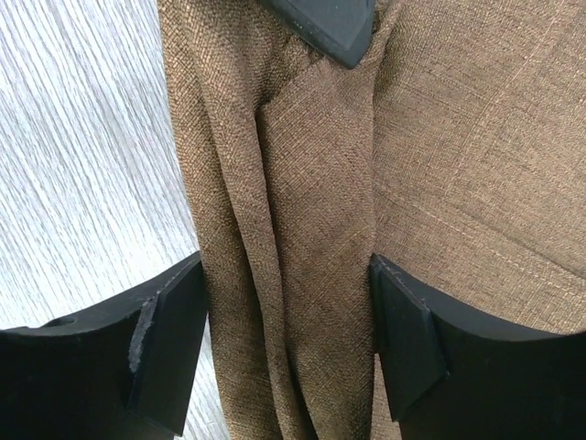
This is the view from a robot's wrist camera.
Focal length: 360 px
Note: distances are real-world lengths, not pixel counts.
point (230, 199) distance from point (489, 293):
12.9 centimeters
distance from point (26, 283) to point (536, 159):
24.1 centimeters
point (489, 293)/point (230, 199) closer to camera:
point (230, 199)
point (388, 172) observed depth:
16.1 centimeters
point (87, 291) distance from viewpoint:
16.3 centimeters
